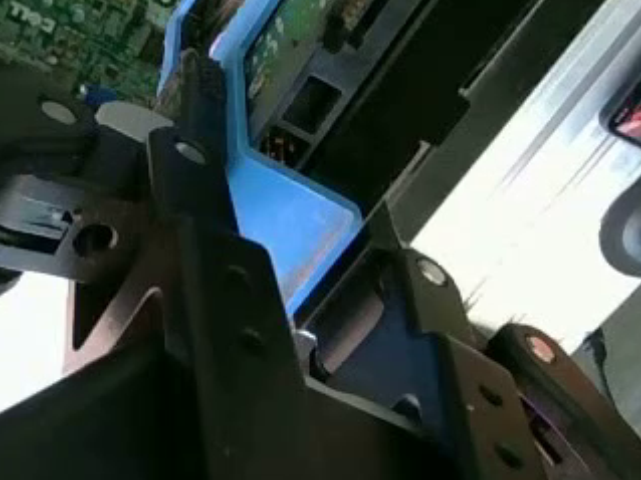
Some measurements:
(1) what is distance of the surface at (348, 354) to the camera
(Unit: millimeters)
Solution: roughly 129 mm
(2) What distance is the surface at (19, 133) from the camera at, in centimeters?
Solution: roughly 9.5 cm
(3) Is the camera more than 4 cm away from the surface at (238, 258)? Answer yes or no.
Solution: yes
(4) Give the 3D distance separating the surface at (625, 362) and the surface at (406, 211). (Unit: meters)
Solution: roughly 1.686 m
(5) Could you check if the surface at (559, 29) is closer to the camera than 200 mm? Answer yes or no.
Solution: no
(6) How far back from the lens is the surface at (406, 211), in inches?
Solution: roughly 13.3 in
